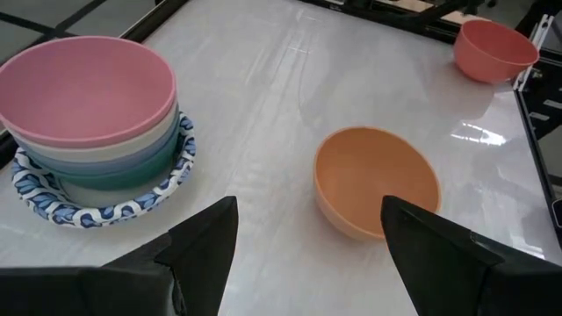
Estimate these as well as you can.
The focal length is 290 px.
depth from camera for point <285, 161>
It's roughly 423mm from the lens.
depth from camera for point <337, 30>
It's roughly 671mm from the lens.
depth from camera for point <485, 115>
It's roughly 561mm from the lens.
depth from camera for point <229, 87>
It's roughly 498mm from the lens.
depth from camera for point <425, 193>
It's roughly 346mm from the lens.
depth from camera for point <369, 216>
It's roughly 375mm from the lens.
